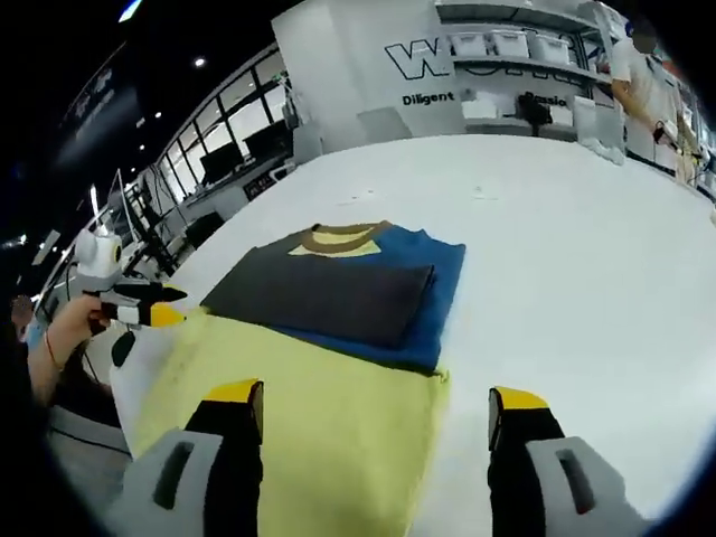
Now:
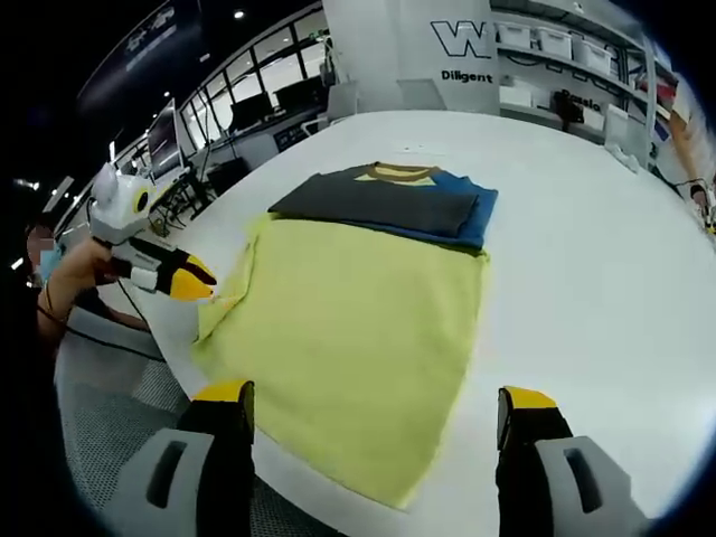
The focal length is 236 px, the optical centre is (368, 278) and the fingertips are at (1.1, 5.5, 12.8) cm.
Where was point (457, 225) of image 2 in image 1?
[400, 328]
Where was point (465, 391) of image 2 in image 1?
out of view
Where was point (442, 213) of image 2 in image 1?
[382, 306]
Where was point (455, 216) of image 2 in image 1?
[400, 311]
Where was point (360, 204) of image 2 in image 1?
[284, 298]
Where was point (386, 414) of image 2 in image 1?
out of view
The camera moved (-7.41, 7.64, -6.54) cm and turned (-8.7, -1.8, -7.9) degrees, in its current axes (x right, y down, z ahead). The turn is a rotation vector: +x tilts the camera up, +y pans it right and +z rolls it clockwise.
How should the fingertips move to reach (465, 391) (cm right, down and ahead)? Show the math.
Same point in image 1: out of view, so can't triangulate
Estimated depth ~ 14.5 cm
Right of the camera ~ 7.0 cm
Down from the camera ~ 8.1 cm
Offset = (right, down, depth) - fingertips = (7.0, 8.1, 14.5) - (1.1, 5.5, 12.8) = (5.9, 2.6, 1.7) cm
Would the fingertips close on that exact spot? no
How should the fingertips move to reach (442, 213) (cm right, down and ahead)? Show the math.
Same point in image 1: (382, 306)
Lens distortion: too large to triangulate
Estimated depth ~ 27.6 cm
Right of the camera ~ 9.2 cm
Down from the camera ~ -8.1 cm
Offset = (right, down, depth) - fingertips = (9.2, -8.1, 27.6) - (1.1, 5.5, 12.8) = (8.1, -13.6, 14.8) cm
Would the fingertips close on that exact spot? no
